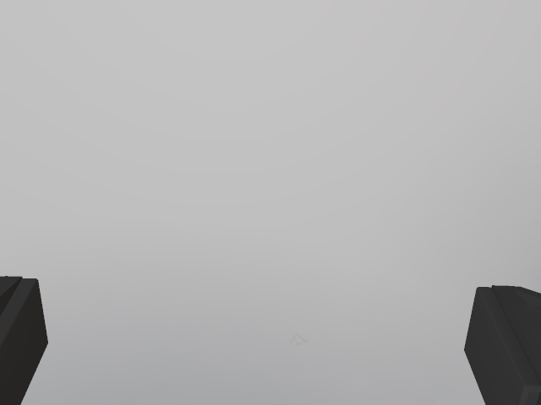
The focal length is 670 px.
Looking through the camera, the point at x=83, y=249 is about 14.5 centimeters away.
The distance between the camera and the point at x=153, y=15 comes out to 12.2 centimeters.
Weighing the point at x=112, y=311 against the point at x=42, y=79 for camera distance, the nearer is the point at x=42, y=79.
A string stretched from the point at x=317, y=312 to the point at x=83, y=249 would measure 5.3 centimeters.
